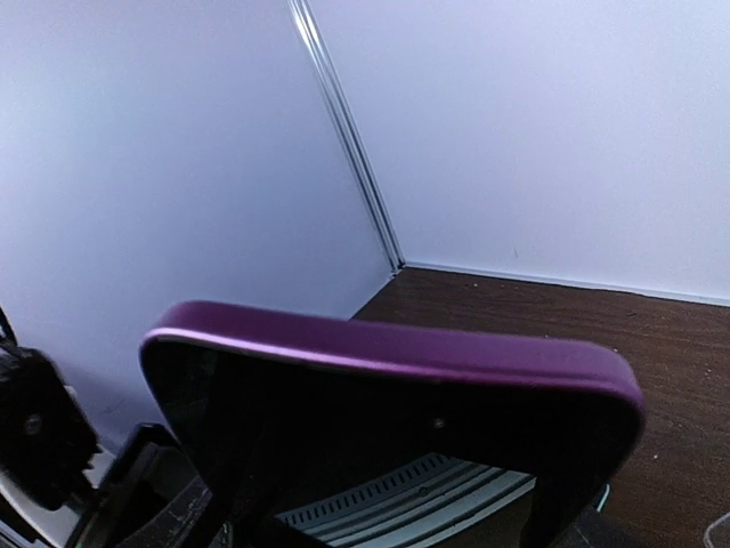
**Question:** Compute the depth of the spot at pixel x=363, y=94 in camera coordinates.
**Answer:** 73.3 cm

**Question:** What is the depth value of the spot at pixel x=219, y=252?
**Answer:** 63.5 cm

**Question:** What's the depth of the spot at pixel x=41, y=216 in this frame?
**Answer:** 41.4 cm

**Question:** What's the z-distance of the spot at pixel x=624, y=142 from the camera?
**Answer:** 45.8 cm

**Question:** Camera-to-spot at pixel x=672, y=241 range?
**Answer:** 47.3 cm

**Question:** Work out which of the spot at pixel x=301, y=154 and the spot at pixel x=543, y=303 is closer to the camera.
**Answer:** The spot at pixel x=543, y=303

